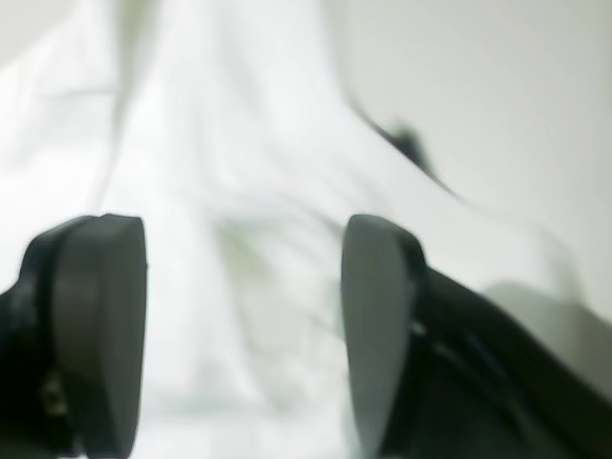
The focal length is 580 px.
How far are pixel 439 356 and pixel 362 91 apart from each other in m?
0.146

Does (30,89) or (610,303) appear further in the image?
(30,89)

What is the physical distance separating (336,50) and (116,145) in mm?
111

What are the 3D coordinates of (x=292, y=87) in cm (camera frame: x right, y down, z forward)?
(-0.6, -5.4, 22.5)

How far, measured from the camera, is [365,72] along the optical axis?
0.697 feet

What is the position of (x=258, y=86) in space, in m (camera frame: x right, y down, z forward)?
(-0.019, -0.056, 0.233)

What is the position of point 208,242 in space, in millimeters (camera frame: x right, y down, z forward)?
(-39, 6, 228)

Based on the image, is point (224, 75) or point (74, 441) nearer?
point (74, 441)

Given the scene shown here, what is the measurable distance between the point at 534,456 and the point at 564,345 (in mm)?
110

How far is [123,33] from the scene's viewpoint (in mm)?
265

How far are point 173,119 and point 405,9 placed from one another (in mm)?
104

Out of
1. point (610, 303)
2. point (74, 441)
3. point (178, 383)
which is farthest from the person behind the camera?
point (178, 383)

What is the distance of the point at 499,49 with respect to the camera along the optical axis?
192mm

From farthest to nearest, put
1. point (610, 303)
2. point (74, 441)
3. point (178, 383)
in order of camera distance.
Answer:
point (178, 383)
point (610, 303)
point (74, 441)

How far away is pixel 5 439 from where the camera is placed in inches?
2.91

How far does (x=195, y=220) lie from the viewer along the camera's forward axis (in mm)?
233

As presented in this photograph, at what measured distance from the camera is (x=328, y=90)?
21.8 cm

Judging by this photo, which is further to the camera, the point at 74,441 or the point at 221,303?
the point at 221,303

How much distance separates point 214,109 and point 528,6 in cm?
12.0

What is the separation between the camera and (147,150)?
254 millimetres

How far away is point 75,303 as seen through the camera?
82 millimetres

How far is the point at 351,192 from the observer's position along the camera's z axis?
0.203 meters

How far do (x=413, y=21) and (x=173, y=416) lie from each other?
17.2 cm
